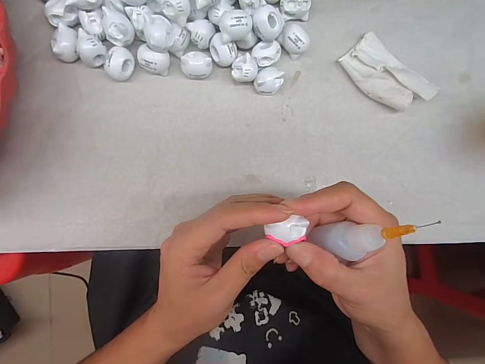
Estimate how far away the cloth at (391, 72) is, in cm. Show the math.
Opposite edges: (358, 40), (428, 100)
Actual span ≈ 8.2 cm
Span in the image = √((428 - 358)² + (100 - 40)²) = 92 px
Focal length ≈ 290 px
Distance from the camera = focal length × actual span / span in the image = 290 × 8.2 / 92 = 25.8 cm
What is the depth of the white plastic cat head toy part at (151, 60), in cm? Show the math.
Opposite edges: (136, 54), (169, 66)
Actual span ≈ 2.9 cm
Span in the image = √((169 - 136)² + (66 - 54)²) = 35 px
Distance from the camera = focal length × actual span / span in the image = 290 × 2.9 / 35 = 24.0 cm
